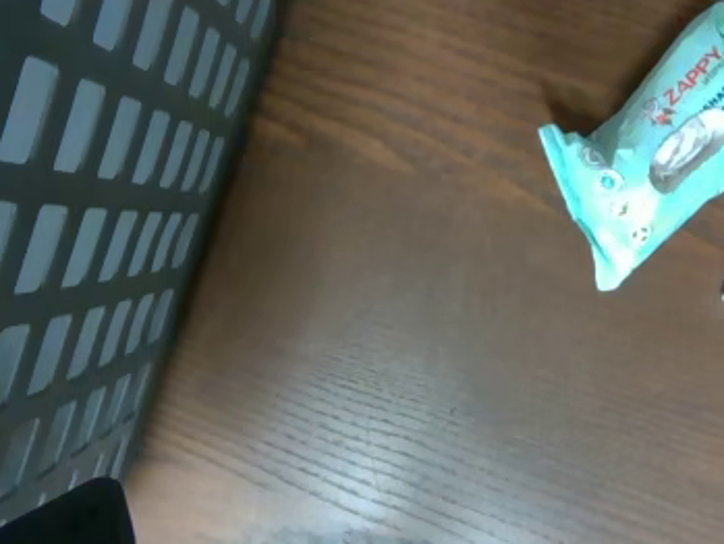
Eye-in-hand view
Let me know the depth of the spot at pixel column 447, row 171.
34.1 cm
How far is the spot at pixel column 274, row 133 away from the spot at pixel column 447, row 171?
9.2 cm
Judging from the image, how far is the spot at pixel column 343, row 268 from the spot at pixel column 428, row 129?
8.3 cm
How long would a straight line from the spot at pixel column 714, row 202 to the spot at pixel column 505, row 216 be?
10.4 cm
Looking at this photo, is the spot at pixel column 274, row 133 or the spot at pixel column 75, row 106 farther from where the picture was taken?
the spot at pixel column 274, row 133
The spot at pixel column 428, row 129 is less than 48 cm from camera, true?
yes
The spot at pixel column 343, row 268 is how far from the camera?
35.3 cm
